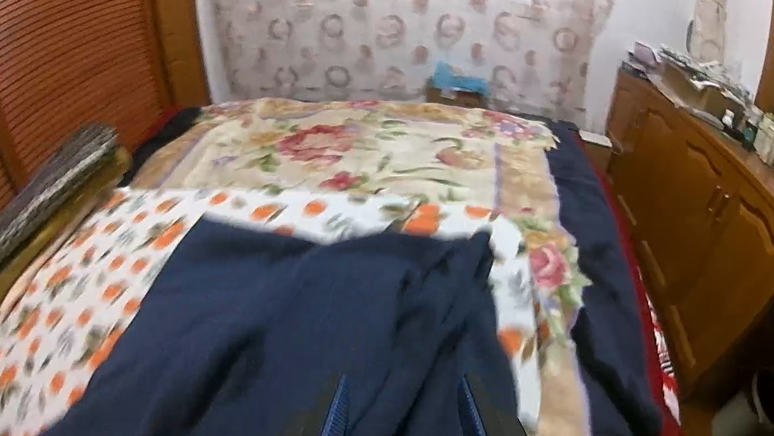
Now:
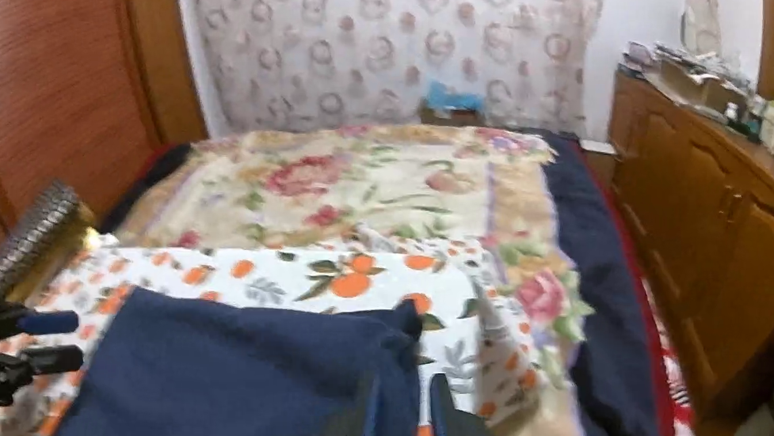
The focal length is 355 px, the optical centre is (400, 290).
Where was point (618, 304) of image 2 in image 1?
[613, 279]
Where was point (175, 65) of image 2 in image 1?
[184, 29]
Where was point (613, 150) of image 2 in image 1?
[610, 142]
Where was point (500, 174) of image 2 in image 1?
[506, 155]
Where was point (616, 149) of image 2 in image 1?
[613, 142]
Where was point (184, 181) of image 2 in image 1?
[195, 142]
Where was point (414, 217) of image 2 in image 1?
[428, 187]
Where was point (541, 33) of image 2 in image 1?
[551, 25]
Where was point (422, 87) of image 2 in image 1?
[428, 67]
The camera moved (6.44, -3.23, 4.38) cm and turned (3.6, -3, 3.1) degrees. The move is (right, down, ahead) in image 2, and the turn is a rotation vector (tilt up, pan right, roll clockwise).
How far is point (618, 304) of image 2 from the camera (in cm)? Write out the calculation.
Same point in image 1: (613, 279)
Lens distortion: too large to triangulate
Depth ≈ 53.9 cm
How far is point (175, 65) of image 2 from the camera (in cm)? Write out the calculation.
Same point in image 1: (184, 29)
Lens distortion: too large to triangulate
Depth ≈ 142.8 cm
